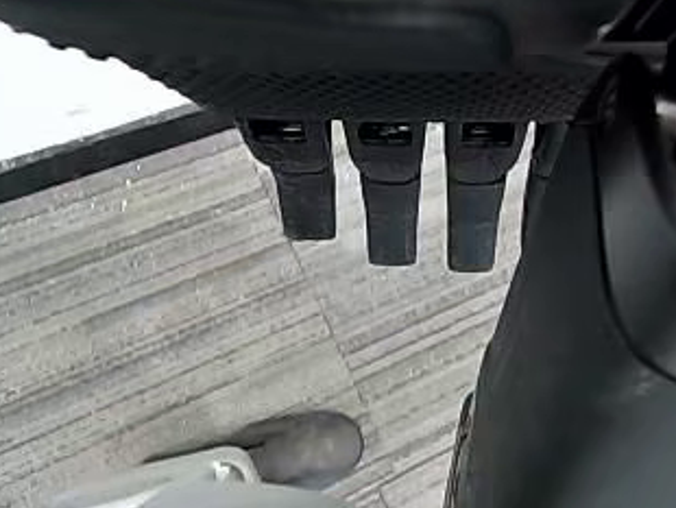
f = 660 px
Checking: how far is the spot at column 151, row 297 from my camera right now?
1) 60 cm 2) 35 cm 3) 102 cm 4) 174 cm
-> 1)
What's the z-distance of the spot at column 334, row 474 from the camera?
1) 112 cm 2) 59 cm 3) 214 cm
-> 2)
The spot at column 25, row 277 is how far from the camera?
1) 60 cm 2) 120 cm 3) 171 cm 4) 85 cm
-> 1)
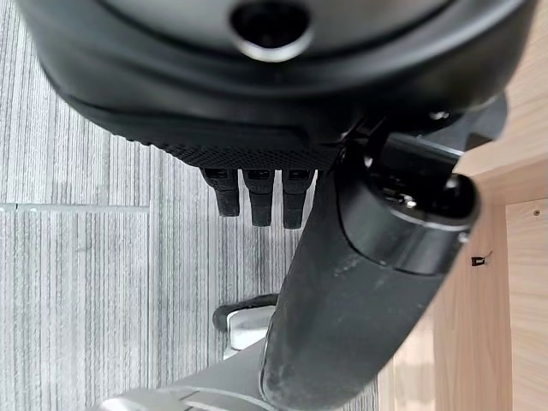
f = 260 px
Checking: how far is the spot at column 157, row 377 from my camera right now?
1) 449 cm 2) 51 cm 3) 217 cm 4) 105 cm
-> 2)
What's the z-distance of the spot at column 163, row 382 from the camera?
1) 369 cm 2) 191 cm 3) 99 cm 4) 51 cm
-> 4)
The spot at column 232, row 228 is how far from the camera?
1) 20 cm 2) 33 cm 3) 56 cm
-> 3)
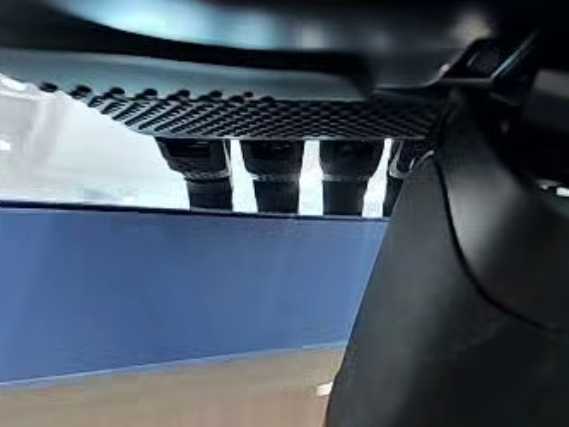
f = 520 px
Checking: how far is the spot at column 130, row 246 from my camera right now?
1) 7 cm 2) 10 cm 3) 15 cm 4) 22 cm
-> 2)
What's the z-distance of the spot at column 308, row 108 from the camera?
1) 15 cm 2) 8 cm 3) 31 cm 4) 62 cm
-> 2)
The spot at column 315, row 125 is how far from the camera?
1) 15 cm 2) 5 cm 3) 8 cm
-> 3)
